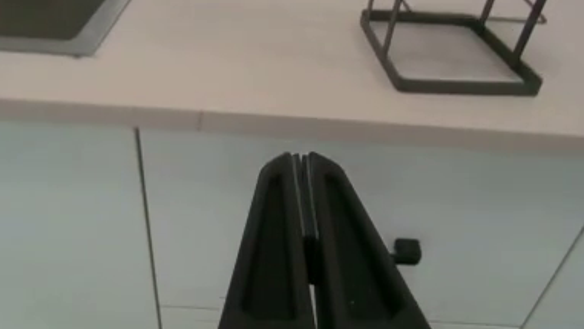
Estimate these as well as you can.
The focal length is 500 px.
(1) Which is farther away in this picture, the point at (295, 43) or the point at (39, 86)?
Solution: point at (295, 43)
(2) What is the direct line distance between the point at (39, 86) and the point at (89, 260)? Give it in millimetres. Digits only.
Solution: 146
(3) What is the distance between the camera and the point at (454, 242)? Give it in millimetres. Digits only.
Solution: 405
